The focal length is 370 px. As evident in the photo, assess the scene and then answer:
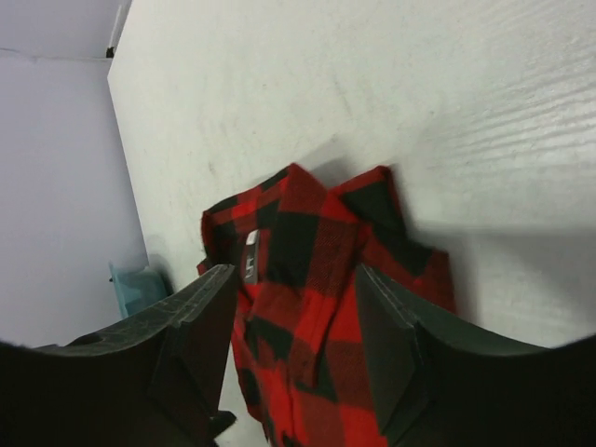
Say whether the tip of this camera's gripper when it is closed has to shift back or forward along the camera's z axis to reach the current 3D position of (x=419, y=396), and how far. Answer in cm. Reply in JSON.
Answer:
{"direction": "back", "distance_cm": 7.2}

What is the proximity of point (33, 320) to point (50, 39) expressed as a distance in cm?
53.5

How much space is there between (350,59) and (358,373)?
0.163 meters

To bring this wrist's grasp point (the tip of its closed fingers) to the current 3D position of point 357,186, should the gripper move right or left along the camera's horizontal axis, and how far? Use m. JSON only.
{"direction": "right", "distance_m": 0.034}

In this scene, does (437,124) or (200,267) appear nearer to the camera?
(437,124)

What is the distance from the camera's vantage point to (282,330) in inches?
8.55

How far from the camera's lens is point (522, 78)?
125mm

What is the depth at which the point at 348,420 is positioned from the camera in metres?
0.193

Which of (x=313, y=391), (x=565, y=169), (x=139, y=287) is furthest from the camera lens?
(x=139, y=287)

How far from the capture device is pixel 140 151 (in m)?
0.666

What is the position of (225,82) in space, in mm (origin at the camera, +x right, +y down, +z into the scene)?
(-61, -122, 319)

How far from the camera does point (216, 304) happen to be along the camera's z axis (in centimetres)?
11.9

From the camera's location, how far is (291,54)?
0.231 m

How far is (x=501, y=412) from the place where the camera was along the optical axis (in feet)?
0.170

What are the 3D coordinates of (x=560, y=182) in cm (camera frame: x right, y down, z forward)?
(8.8, -1.3, 12.1)

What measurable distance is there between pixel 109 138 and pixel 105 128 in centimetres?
2.1

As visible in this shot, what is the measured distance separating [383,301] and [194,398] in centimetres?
5.8

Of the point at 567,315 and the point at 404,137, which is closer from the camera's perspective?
the point at 567,315

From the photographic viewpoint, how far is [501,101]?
0.433 feet

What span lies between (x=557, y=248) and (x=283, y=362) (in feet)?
0.547

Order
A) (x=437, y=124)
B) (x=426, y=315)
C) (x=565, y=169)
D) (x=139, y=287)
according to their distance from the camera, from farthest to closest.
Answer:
(x=139, y=287), (x=437, y=124), (x=565, y=169), (x=426, y=315)

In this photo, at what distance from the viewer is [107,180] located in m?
0.790

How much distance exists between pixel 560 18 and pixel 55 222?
0.847m

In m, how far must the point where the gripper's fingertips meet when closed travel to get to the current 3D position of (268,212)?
0.091

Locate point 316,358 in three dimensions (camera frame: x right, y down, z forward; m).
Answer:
(0.011, 0.076, 0.202)

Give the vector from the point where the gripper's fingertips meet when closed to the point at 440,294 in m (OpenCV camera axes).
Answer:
(0.066, 0.013, 0.011)

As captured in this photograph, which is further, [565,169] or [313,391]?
[313,391]
